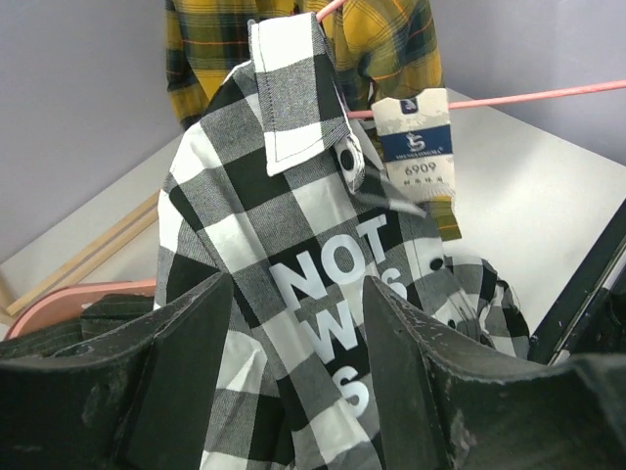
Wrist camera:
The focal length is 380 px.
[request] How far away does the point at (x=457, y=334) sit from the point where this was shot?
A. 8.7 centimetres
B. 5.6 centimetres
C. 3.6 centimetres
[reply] A. 8.7 centimetres
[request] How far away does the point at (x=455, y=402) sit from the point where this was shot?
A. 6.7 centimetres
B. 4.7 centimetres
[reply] B. 4.7 centimetres
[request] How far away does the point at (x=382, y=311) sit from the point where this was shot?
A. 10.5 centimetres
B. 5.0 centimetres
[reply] A. 10.5 centimetres
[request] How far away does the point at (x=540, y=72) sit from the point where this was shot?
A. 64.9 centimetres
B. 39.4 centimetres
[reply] A. 64.9 centimetres
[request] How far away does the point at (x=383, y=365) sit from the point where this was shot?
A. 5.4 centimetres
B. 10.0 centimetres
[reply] B. 10.0 centimetres
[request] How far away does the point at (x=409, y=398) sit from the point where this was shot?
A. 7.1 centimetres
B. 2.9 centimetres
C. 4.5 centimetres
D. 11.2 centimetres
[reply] A. 7.1 centimetres
